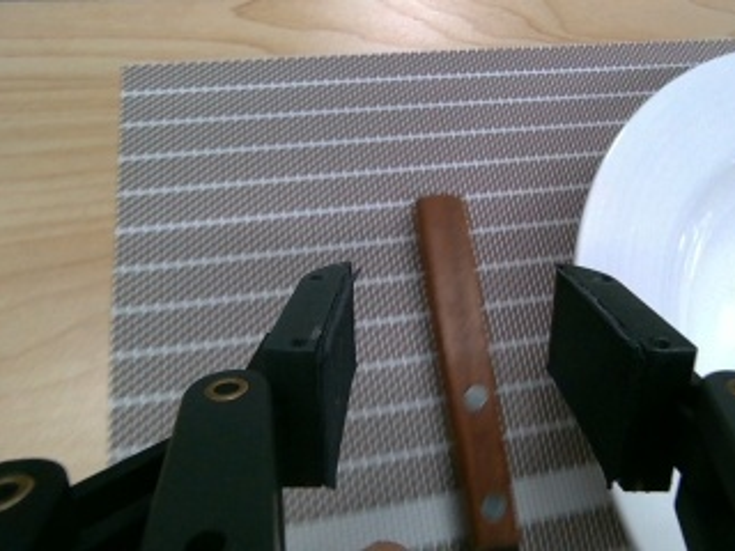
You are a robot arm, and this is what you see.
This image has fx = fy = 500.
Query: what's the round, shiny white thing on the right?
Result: a white plate
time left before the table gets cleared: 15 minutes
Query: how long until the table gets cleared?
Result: 15 minutes
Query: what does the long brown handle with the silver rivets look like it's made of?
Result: it looks like it's made of wood.
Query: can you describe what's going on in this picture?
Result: a black gripper is open over a brownish-grey placemat with pale stripes, with a brown riveted handle lying between its jaws. a white plate is partly visible on the right, and the table underneath is light wood.
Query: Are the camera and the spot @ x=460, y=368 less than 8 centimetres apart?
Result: no
